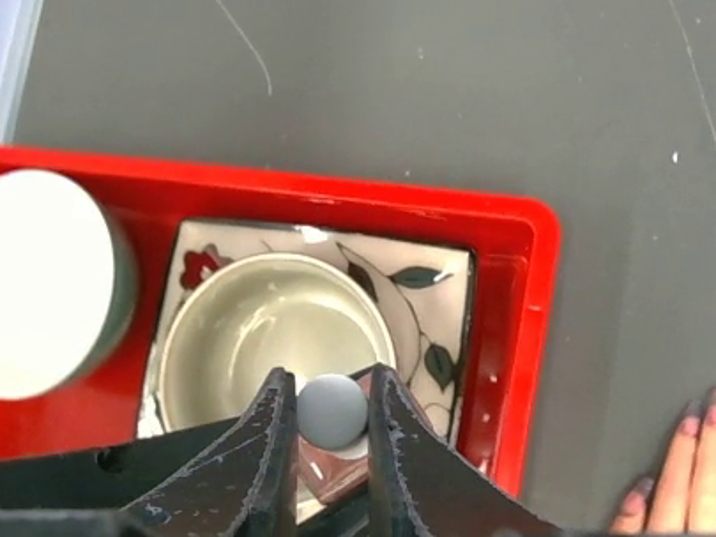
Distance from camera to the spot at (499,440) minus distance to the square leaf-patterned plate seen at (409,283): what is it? about -2.8 in
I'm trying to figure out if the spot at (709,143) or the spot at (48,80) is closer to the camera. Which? the spot at (709,143)
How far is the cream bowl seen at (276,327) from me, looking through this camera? about 17.5 in
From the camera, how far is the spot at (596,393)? about 16.5 in
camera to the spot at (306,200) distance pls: about 16.5 in
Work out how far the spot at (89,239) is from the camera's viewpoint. about 17.9 in
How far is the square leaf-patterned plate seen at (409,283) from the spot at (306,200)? about 3.2 in
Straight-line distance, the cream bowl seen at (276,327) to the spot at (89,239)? about 5.4 in
